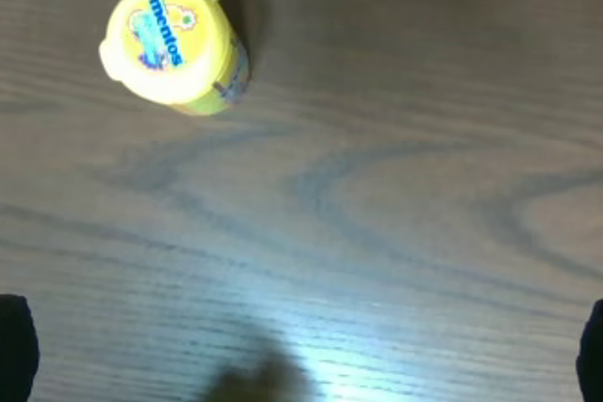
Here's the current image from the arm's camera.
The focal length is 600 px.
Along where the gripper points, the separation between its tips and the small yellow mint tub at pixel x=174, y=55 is 17.6 cm.
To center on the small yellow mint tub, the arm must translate left.
